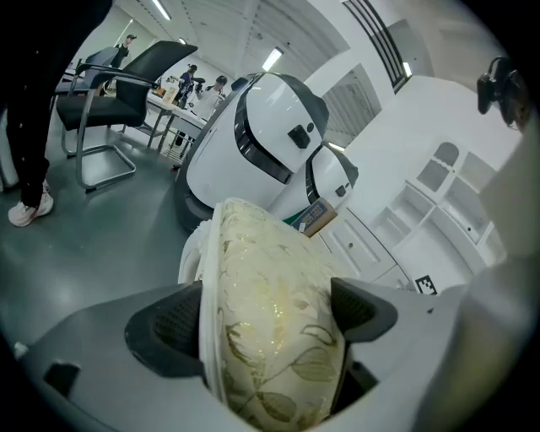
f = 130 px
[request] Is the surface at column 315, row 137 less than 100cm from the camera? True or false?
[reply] True.
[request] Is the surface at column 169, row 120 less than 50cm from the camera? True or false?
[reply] False.
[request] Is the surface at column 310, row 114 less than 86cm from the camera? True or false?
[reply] True.
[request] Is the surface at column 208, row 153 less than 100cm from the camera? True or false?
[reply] True.
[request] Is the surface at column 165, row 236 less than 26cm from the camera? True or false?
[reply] False.
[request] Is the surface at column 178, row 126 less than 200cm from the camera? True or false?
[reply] True.
